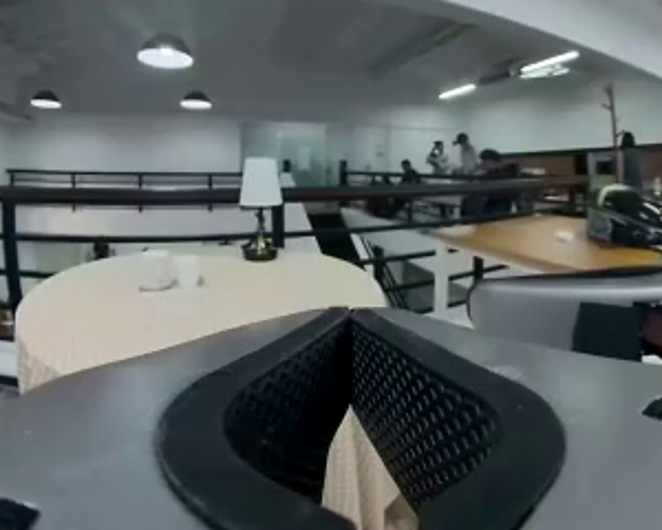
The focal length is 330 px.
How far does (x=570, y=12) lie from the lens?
1854mm

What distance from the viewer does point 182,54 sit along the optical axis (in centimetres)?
239.7

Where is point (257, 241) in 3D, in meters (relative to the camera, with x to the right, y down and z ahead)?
(-0.275, -0.079, 1.251)

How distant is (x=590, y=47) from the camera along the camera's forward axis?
2.001 metres

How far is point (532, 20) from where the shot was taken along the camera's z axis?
1.753m

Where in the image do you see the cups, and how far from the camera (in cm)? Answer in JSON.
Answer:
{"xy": [157, 270], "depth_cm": 83.9}

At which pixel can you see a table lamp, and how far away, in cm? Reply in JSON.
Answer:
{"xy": [263, 195], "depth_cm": 115.4}

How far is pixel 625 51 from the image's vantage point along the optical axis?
2190 millimetres

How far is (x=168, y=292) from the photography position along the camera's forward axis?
2.902 feet

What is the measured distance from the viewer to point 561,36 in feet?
6.144

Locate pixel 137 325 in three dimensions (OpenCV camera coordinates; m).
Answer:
(-0.418, 0.154, 0.713)

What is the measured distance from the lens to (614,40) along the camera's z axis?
6.901ft
